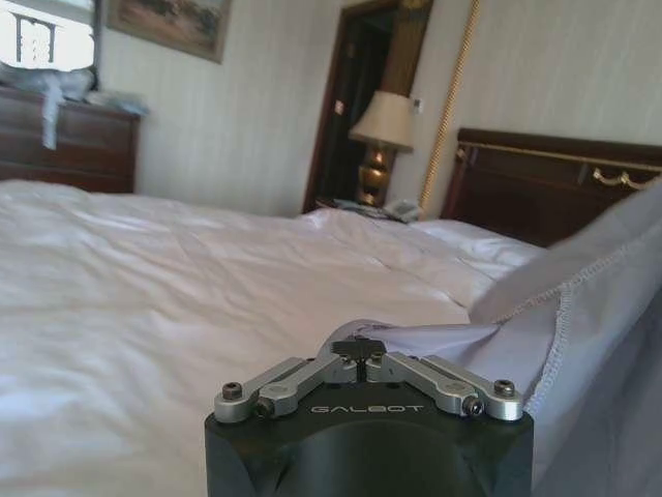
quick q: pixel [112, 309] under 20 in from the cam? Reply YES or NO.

NO.

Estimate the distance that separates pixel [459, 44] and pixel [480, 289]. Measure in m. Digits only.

2.017

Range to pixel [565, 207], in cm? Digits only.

189.2

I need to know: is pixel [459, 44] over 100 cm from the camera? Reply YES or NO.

YES.

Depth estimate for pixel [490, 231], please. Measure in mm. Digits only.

2110

